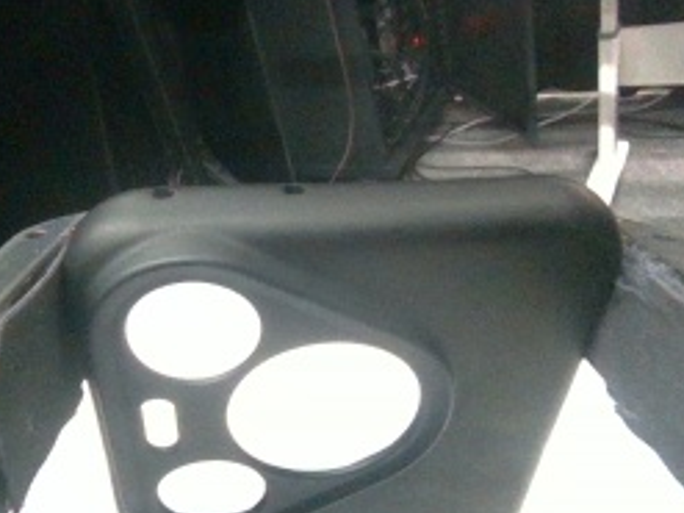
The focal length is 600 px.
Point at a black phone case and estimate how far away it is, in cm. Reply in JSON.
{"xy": [342, 367], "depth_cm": 8.7}
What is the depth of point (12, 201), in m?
1.319
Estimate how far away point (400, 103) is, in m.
1.890
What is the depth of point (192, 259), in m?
0.078
